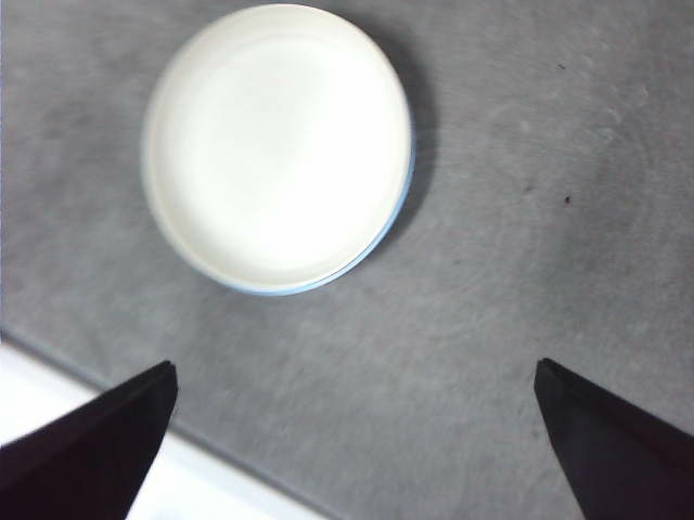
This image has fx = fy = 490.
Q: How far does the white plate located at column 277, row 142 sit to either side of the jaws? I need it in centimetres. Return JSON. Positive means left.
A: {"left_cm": 6.1}
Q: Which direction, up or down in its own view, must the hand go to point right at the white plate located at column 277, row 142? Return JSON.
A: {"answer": "up"}
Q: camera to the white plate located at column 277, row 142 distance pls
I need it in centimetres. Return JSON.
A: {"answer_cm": 37.6}
